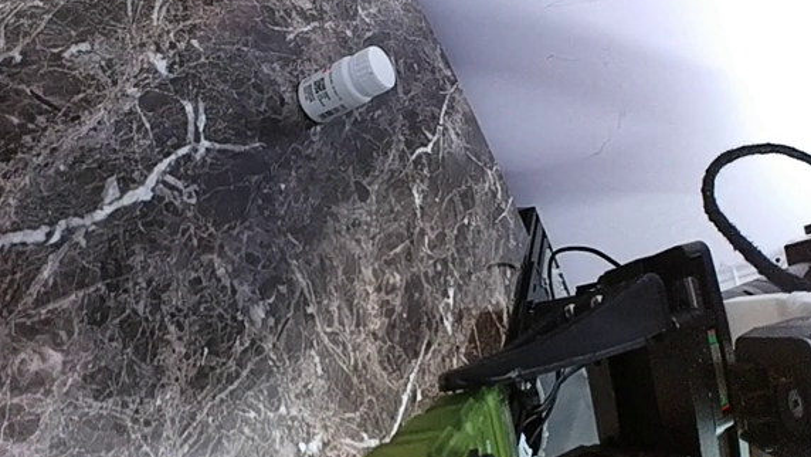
What are the camera-frame x, y, z coordinates of the lid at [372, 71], in centimeters? The axes are x right, y down, z forward. [-1.4, -8.8, 28.2]
Relative to the camera, where is the white labelled bottle? Axes are x right, y down, z forward; units are centimeters. [-3.6, -7.9, 29.2]
